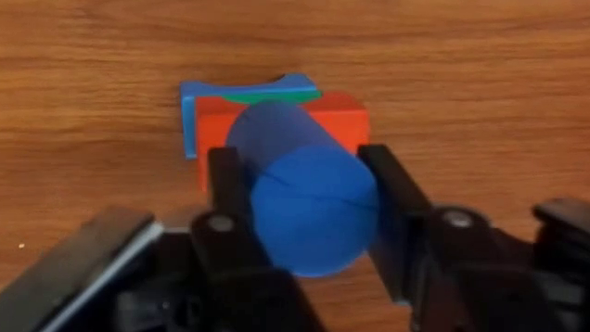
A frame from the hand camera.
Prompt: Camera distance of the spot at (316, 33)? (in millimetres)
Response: The depth is 324 millimetres.

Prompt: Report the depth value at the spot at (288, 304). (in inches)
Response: About 3.9 inches from the camera.

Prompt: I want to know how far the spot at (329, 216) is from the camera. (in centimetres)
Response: Roughly 15.8 centimetres from the viewpoint.

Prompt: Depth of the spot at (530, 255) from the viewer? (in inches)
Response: 5.3 inches, roughly.

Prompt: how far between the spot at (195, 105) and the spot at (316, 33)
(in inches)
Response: ~3.1 inches

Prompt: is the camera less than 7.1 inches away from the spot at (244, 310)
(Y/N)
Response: Y

